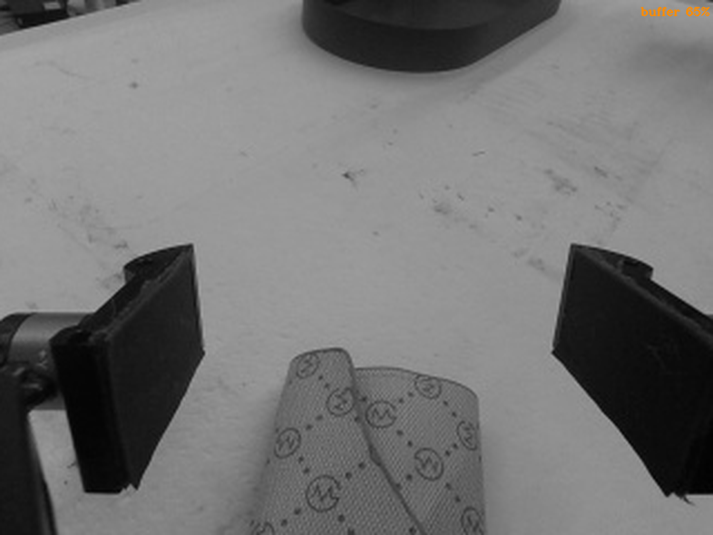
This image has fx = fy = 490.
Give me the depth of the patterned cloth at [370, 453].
122mm
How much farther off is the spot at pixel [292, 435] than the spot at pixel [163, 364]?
46mm
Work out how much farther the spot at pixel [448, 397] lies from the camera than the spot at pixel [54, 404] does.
73mm
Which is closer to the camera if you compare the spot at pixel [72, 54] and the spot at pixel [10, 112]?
The spot at pixel [10, 112]
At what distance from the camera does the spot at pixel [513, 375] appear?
181mm
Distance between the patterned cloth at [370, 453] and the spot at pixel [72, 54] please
335mm
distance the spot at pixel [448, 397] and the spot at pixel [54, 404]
105mm
